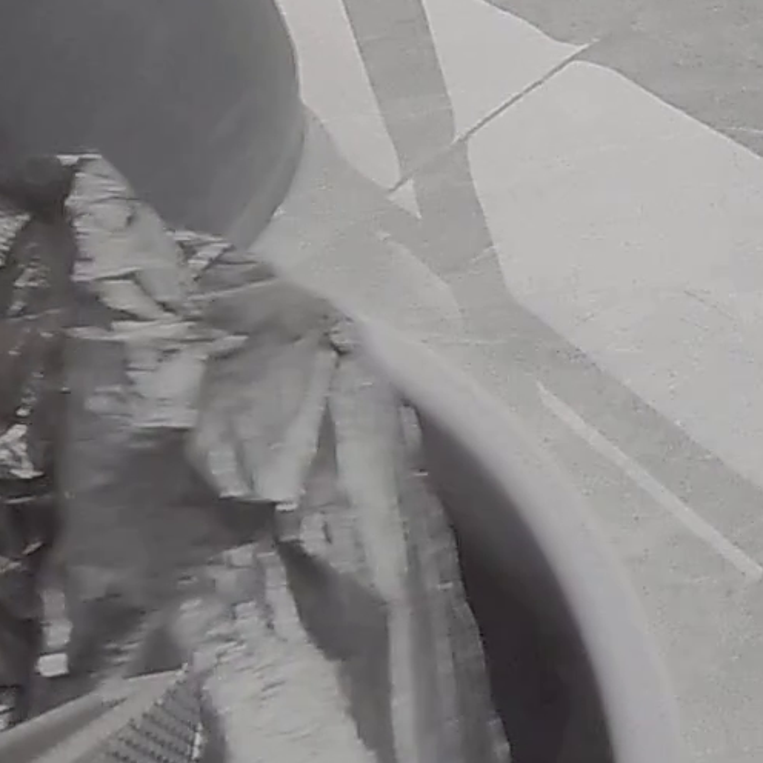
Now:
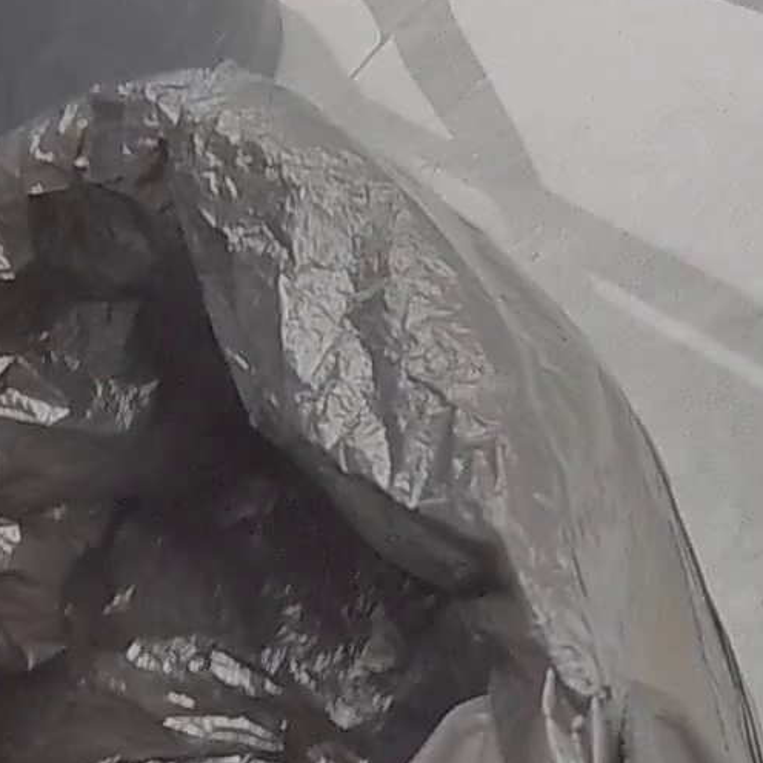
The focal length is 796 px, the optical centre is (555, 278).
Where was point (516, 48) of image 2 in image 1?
[525, 219]
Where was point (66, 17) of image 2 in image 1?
[106, 120]
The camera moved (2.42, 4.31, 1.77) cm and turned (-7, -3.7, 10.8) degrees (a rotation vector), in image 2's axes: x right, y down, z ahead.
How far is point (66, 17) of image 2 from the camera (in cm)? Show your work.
Match in image 1: (106, 120)
Lens distortion: too large to triangulate
Estimated depth ≈ 31.6 cm
